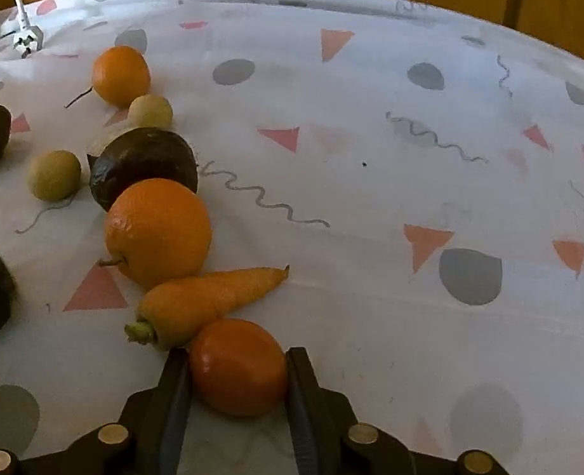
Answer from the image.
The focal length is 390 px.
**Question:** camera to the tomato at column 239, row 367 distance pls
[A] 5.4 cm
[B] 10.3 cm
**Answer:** B

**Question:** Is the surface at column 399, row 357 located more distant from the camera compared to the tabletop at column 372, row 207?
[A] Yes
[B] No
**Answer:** B

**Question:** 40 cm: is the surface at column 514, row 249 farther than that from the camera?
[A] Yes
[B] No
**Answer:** B

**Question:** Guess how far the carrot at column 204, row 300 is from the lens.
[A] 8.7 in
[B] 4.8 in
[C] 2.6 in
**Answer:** B

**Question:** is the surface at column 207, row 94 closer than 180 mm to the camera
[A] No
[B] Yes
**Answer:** A

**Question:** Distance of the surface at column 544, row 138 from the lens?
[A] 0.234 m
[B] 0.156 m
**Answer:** A

